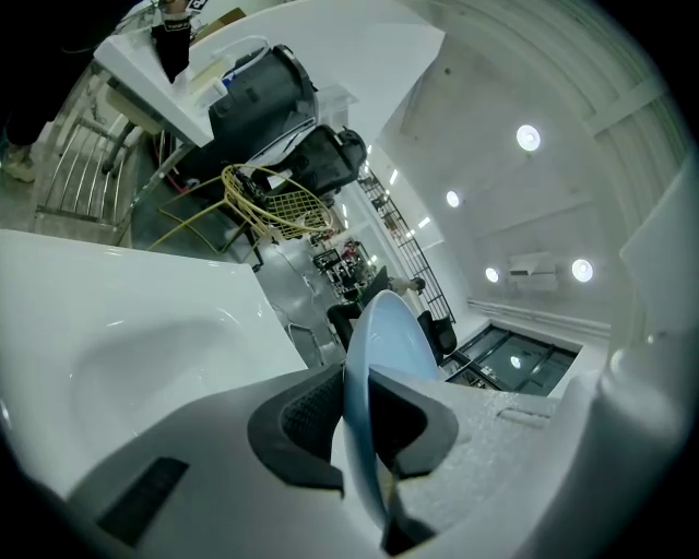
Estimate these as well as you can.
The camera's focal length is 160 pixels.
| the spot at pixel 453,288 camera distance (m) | 5.4 |
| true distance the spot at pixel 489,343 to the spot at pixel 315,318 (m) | 5.2 |
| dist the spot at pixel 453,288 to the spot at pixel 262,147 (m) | 6.5 |
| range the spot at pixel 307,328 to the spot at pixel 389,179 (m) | 6.5 |
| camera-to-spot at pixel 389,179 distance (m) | 5.8 |
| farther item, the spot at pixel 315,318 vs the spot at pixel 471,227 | spot at pixel 471,227 |
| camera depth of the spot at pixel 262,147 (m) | 0.9 |
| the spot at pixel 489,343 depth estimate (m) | 3.9 |
